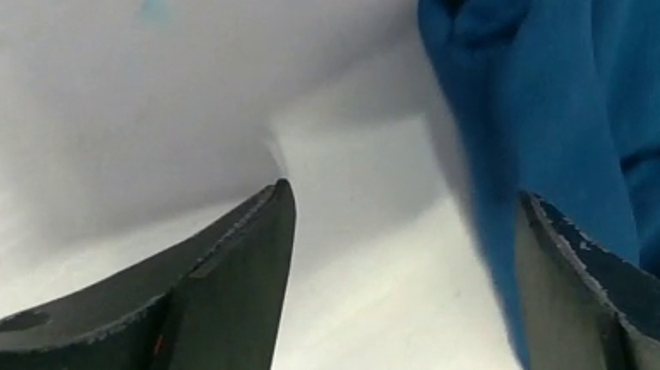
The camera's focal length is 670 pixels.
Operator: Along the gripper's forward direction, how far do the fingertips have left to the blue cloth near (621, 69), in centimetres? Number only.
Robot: 5.4
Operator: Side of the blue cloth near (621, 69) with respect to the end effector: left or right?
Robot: right
